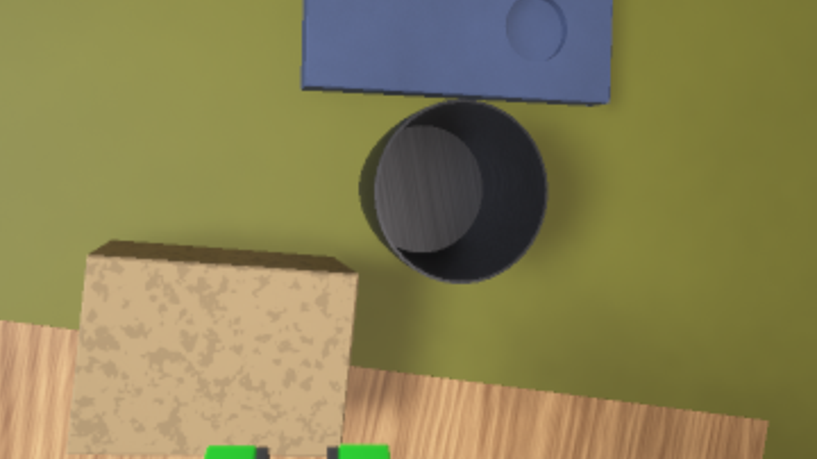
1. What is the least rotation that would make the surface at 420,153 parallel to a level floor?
0 degrees
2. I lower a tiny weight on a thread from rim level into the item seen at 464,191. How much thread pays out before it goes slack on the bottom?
4.0 cm
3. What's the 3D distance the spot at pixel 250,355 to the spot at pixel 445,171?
10.3 cm
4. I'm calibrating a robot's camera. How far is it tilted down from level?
72 degrees
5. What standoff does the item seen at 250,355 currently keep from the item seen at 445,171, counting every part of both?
1.3 cm
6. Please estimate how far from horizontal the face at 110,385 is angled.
0 degrees
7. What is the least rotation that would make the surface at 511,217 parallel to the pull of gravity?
6 degrees
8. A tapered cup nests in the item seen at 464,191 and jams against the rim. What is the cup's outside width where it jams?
5.8 cm
